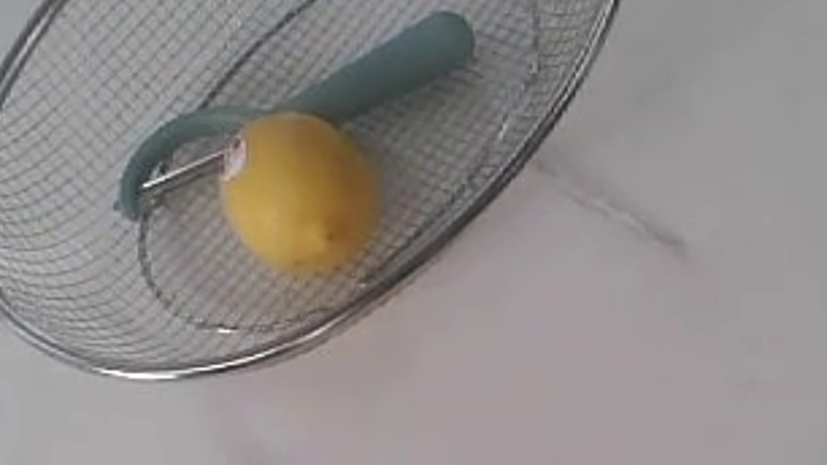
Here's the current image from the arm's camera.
Would a 90 mm slot accommodate the lemon at 301,196 widthwise?
Yep.
I want to know how far the lemon at 301,196 is from the camera. (Unit: millimetres)
482 mm.
